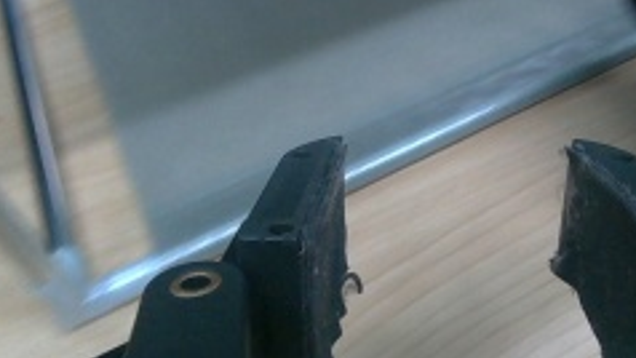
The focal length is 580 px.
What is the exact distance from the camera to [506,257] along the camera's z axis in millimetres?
196

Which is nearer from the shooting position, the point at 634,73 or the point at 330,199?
the point at 330,199

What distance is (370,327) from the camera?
190 mm

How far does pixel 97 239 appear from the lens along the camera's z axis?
0.233m

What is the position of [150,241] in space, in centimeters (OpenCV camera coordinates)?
(-6.1, 2.3, 22.8)

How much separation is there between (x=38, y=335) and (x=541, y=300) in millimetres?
169

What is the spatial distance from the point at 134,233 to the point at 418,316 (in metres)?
0.112

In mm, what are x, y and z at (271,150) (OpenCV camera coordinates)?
(-18, -12, 247)

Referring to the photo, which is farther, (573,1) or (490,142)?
(573,1)

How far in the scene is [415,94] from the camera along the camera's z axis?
0.834ft

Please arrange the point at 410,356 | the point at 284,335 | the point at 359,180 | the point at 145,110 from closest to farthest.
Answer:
the point at 284,335 < the point at 410,356 < the point at 359,180 < the point at 145,110

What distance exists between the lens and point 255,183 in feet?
0.776

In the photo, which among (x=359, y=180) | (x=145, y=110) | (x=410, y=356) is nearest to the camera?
(x=410, y=356)

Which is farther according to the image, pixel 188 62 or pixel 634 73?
pixel 188 62

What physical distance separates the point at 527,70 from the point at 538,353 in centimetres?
13.2

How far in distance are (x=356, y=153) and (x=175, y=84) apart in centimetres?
10.0

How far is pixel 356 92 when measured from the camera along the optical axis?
261 millimetres

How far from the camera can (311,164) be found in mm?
97

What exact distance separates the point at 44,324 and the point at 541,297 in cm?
16.8

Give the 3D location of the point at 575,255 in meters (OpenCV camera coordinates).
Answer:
(0.046, 0.014, 0.099)

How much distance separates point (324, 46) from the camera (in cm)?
28.5

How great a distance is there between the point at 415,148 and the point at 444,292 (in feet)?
0.214

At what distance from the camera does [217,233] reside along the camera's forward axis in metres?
0.224
